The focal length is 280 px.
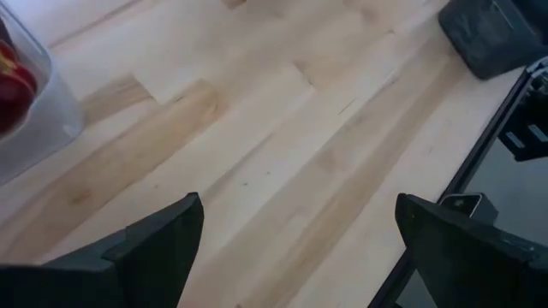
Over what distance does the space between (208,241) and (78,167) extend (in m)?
0.126

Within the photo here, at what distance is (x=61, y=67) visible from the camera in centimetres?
24.3

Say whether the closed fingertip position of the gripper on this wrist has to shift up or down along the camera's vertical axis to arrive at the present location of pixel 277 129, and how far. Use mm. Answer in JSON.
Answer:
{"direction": "up", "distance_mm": 48}

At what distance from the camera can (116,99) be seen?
0.250 metres

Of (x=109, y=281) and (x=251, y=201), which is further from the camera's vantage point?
(x=251, y=201)

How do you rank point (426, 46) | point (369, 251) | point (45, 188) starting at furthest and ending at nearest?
point (426, 46) > point (369, 251) > point (45, 188)

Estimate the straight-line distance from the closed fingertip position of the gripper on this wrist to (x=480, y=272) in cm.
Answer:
5.9

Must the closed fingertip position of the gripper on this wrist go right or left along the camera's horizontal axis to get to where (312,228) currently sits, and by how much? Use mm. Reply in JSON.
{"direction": "right", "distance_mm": 25}

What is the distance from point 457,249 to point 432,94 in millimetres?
347

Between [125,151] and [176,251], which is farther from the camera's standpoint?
[125,151]

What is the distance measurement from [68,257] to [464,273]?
0.317 feet

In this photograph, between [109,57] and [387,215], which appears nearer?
[109,57]

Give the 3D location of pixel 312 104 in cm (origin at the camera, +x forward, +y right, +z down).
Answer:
(30.7, 3.9, -5.8)

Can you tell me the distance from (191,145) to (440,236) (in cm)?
22.3

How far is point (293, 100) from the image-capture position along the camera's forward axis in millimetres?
301

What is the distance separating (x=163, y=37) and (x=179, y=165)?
5.21 inches

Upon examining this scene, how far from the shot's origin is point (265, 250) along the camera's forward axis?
0.258 m

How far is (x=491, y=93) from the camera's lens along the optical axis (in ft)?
1.309

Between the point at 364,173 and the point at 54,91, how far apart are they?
0.305 meters

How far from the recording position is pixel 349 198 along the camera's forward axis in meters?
0.293

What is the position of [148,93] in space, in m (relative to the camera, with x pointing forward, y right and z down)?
(0.259, -0.120, -0.060)

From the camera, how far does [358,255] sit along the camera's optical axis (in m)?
0.281

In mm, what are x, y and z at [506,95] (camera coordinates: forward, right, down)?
(408, 343, -92)

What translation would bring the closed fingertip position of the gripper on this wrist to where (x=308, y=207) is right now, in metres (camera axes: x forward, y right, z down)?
(0.169, 0.022, 0.031)

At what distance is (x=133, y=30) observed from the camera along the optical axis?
0.881ft

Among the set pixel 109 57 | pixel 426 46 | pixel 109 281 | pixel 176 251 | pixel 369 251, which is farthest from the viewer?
pixel 426 46

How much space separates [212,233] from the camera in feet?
0.814
